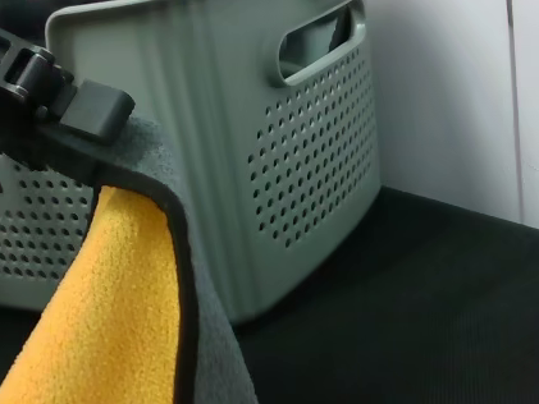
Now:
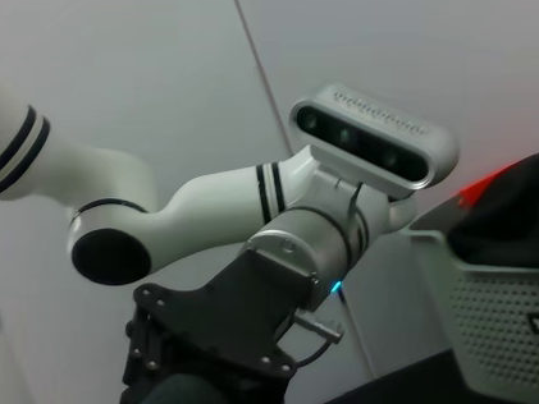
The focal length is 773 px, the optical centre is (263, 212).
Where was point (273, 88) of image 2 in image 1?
out of view
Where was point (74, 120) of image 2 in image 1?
out of view
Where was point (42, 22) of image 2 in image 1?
out of view
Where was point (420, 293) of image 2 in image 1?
out of view
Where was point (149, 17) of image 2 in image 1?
out of view
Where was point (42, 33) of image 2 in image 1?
out of view
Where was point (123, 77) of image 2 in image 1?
out of view
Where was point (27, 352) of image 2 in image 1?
out of view
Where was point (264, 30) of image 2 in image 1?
out of view
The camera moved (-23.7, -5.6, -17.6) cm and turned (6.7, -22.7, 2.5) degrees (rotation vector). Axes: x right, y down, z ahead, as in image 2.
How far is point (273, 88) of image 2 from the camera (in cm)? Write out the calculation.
Same point in image 1: out of view, so can't triangulate
Depth: about 85.1 cm
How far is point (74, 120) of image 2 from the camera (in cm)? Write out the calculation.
Same point in image 1: out of view, so can't triangulate
Depth: about 81.5 cm
